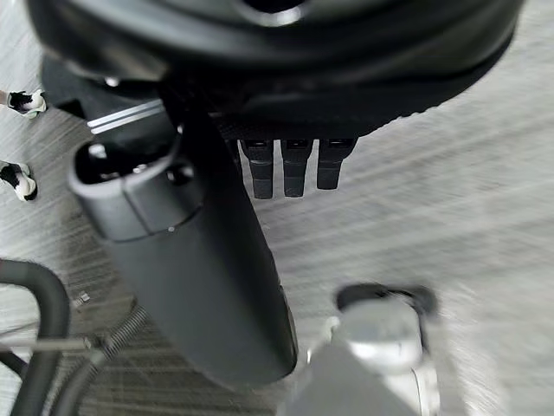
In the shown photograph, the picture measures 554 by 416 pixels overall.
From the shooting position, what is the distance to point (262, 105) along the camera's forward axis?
0.059 meters

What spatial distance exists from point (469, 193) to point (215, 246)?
1.898 feet

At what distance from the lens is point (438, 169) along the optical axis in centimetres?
52.3

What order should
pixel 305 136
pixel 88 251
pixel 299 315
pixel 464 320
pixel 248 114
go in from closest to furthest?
pixel 248 114, pixel 305 136, pixel 464 320, pixel 299 315, pixel 88 251

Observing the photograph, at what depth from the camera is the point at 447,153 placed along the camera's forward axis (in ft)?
1.703

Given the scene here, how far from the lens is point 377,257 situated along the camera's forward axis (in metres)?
0.554

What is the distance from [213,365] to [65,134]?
4.523 ft

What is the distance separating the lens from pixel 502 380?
1.494 ft

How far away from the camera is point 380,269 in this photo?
55.0 cm

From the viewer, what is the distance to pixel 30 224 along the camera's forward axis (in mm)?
1079

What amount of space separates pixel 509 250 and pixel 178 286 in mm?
597

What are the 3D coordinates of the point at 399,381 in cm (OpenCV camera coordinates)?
(11.4, 16.5, 24.8)

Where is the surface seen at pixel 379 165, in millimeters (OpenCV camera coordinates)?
(217, -98, 570)

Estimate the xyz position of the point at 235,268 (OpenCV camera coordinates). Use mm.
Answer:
(-12, 15, 68)

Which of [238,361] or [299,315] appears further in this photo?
[299,315]

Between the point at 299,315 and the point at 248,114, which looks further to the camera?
the point at 299,315

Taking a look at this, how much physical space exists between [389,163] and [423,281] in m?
0.253

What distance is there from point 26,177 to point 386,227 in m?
1.443

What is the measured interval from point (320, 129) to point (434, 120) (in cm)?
57.4

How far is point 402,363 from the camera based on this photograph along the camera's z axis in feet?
0.861

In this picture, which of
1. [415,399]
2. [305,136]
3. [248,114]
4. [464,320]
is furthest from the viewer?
[464,320]

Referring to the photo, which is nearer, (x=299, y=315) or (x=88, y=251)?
(x=299, y=315)

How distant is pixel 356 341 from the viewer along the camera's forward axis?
28.6 cm
